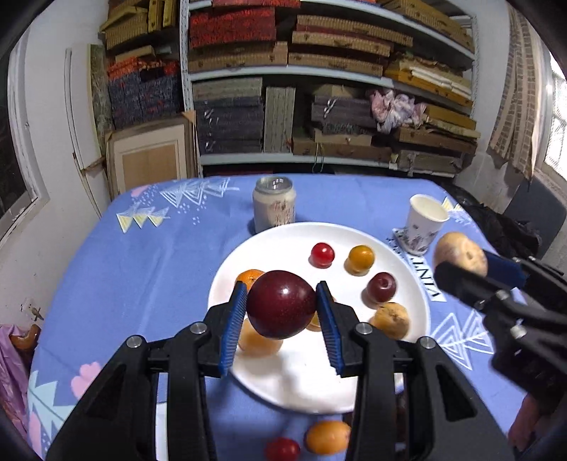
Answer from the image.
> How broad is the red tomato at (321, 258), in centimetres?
It measures about 3.2 centimetres.
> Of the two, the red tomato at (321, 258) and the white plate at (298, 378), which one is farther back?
It's the red tomato.
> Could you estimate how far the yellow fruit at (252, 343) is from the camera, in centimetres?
Maybe 18.9 centimetres.
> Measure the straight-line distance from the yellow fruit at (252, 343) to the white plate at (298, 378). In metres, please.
~0.059 metres
